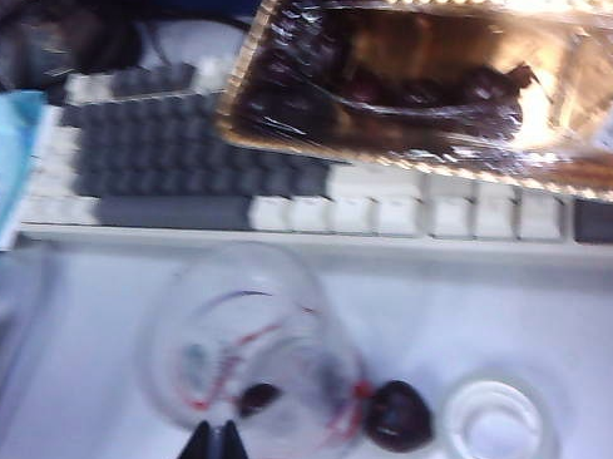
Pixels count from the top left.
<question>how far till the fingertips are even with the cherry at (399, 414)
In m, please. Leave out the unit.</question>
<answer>0.103</answer>
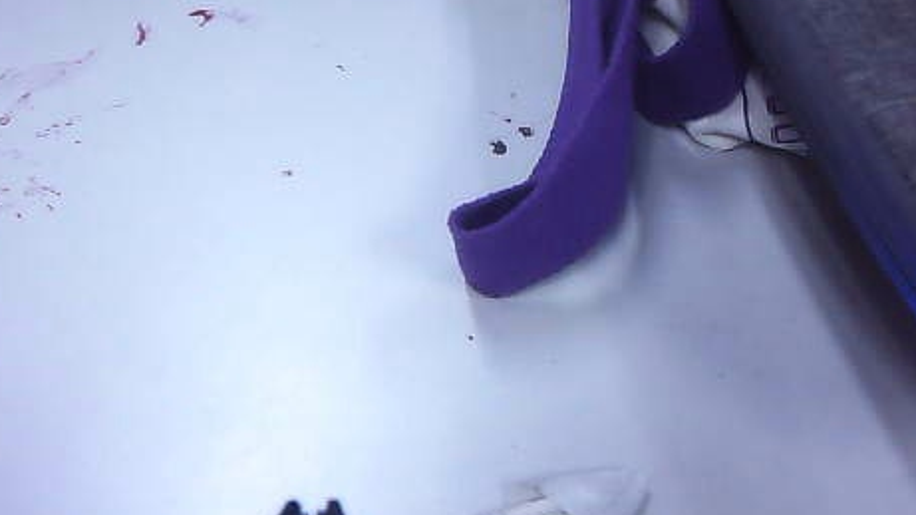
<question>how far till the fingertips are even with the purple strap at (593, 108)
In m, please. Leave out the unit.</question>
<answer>0.146</answer>
